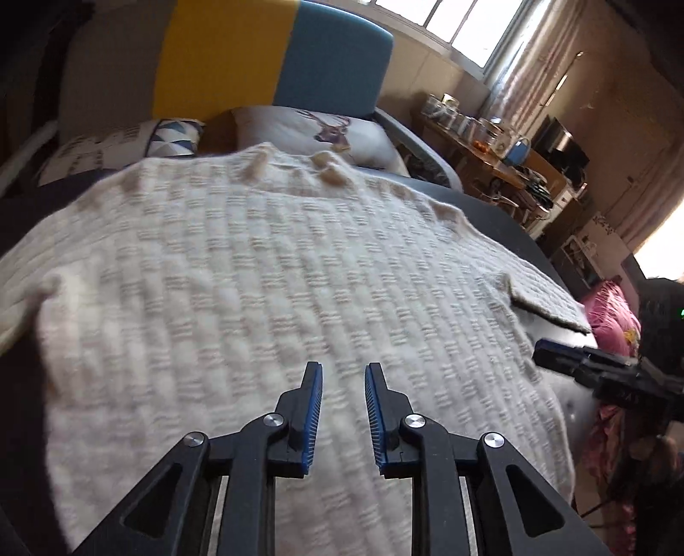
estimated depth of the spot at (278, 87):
59.1 cm.
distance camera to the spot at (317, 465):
12.2 cm.
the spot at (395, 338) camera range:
19.6 cm.
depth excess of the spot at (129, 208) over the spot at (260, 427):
9.6 cm.
